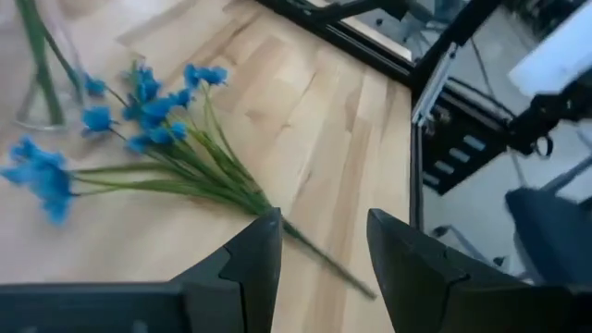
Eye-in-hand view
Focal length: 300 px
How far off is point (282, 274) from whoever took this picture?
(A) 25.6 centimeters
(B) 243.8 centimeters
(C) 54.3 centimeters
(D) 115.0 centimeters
A
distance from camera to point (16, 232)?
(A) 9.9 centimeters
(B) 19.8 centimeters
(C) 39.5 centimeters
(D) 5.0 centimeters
B
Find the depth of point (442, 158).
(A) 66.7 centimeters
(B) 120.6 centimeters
A
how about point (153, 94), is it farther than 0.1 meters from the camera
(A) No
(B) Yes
B
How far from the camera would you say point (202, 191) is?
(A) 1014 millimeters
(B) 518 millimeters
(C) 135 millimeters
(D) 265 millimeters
D
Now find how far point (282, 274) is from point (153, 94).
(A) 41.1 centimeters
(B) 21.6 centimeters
B
